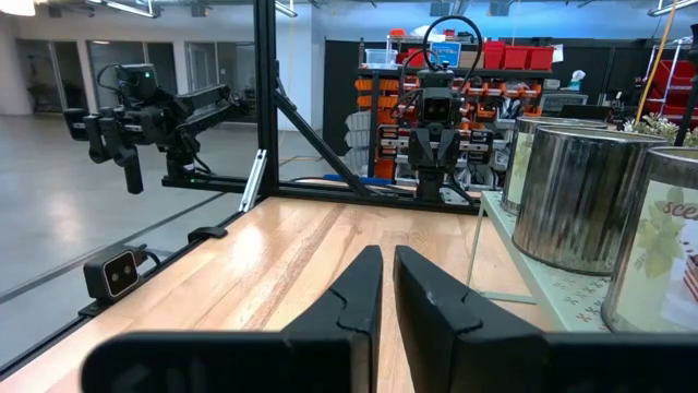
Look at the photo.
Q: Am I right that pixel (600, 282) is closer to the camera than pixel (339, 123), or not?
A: Yes
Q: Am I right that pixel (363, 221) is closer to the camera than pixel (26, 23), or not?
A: Yes
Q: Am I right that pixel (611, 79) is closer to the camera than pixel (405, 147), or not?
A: No
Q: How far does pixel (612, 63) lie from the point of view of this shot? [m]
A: 3.97 meters
